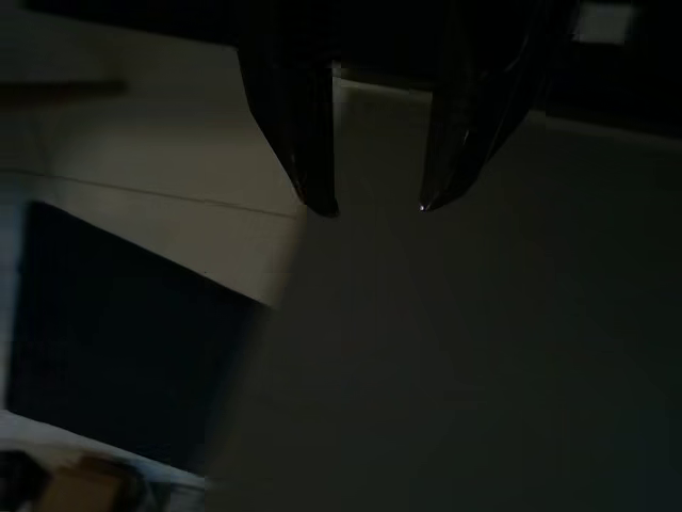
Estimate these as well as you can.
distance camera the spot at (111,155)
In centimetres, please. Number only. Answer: 84.4
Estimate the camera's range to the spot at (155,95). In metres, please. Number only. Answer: 0.795
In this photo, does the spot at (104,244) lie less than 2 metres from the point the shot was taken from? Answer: Yes.
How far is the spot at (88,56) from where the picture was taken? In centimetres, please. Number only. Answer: 78.7
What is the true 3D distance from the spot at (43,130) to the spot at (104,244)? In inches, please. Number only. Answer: 9.8
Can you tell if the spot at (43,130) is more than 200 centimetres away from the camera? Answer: No.
